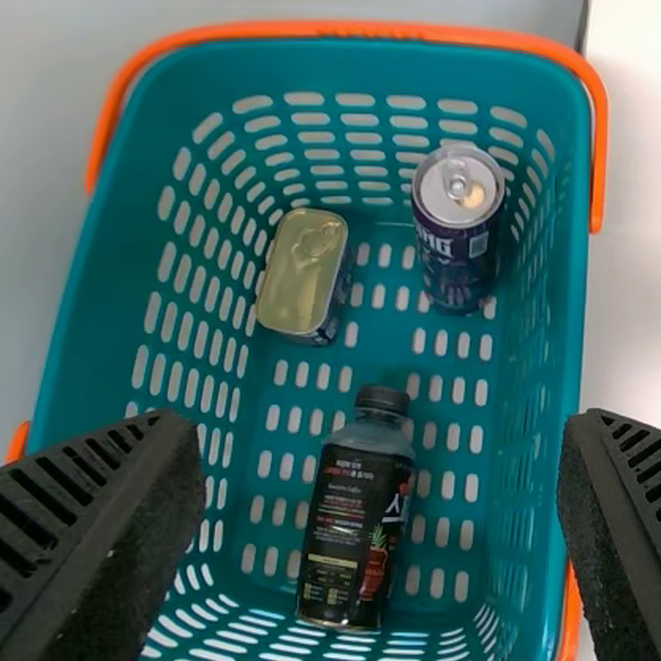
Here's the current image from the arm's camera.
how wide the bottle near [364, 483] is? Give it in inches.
Approx. 2.6 inches.
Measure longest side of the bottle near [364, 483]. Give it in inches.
Approx. 6.4 inches.
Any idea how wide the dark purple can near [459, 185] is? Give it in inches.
Approx. 2.0 inches.
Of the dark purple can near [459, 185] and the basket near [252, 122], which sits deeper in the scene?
The basket.
